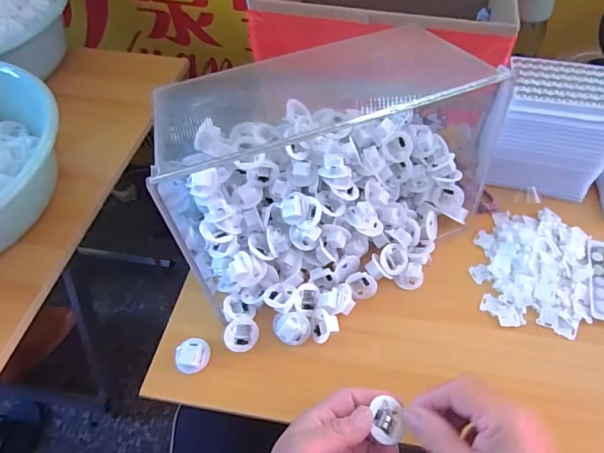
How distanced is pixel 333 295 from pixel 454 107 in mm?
262

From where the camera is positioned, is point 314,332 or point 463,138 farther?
point 463,138

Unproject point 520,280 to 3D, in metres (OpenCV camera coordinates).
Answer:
(0.229, 0.056, 0.428)

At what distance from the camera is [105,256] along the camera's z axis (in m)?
1.02

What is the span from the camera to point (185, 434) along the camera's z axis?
45.5cm

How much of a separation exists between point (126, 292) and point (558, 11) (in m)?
1.06

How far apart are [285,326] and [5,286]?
12.14 inches

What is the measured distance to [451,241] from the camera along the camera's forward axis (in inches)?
18.68

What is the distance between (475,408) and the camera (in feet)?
0.91

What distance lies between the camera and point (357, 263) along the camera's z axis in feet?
1.46

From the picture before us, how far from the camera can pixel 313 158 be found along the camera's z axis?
17.33 inches

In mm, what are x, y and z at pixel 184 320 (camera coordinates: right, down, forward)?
(-119, 97, 448)

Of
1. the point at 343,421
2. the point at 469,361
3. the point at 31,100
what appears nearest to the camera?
the point at 343,421

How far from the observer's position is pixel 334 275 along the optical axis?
1.433ft

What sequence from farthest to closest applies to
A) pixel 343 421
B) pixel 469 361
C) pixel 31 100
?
pixel 31 100 > pixel 469 361 > pixel 343 421

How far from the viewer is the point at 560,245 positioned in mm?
446

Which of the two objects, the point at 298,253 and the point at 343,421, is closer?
the point at 343,421

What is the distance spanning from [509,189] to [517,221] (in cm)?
3.9

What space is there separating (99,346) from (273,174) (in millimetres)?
800

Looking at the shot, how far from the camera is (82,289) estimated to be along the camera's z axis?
0.99m

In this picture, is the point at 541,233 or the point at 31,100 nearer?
the point at 541,233

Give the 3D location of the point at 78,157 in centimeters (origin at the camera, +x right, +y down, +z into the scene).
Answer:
(-27.5, -8.5, 55.2)

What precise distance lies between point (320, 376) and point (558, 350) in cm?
23.5
